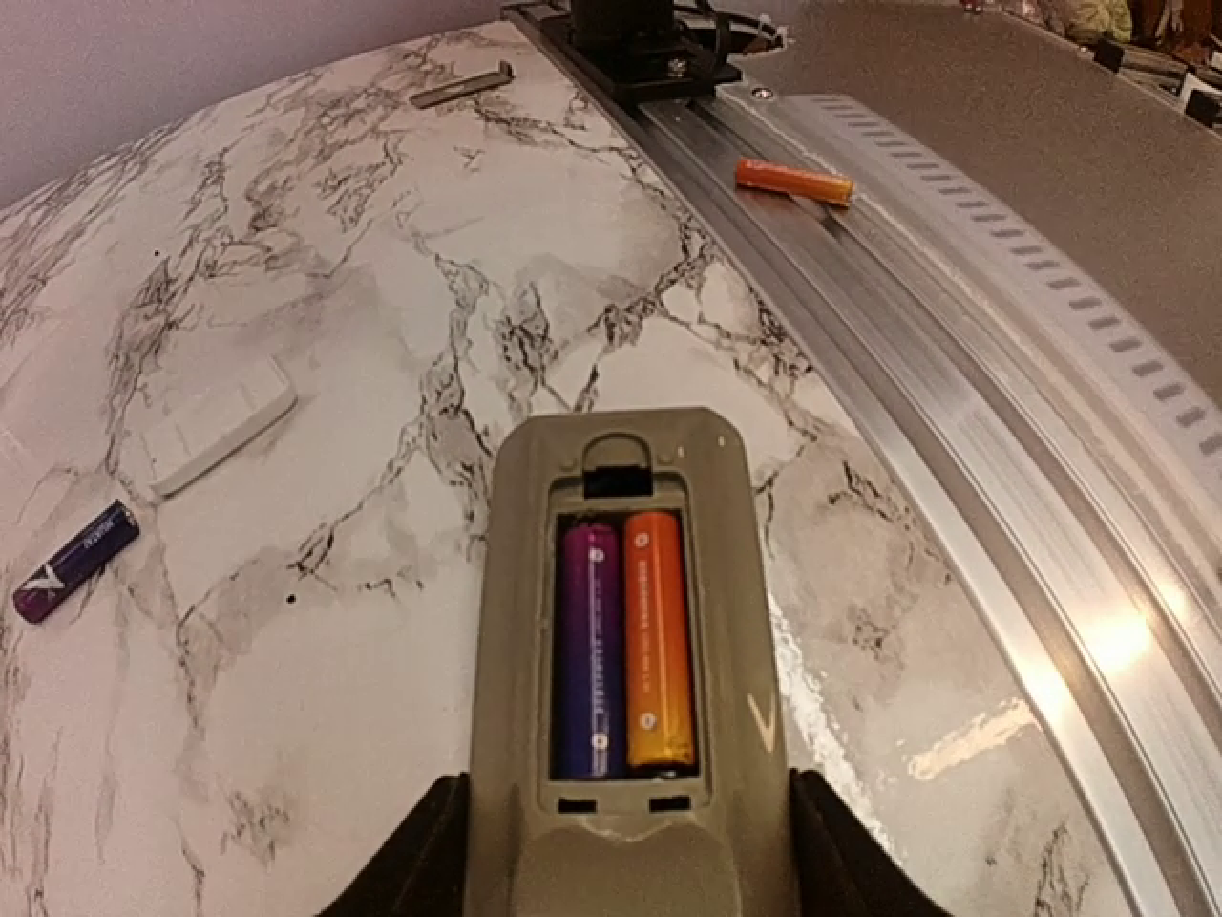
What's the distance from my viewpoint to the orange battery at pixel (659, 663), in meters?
0.093

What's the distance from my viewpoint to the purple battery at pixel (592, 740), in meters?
0.088

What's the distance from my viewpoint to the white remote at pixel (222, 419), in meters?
0.159

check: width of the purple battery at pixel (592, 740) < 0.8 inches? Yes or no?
yes

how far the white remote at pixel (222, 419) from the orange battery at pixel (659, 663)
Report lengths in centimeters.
14.3

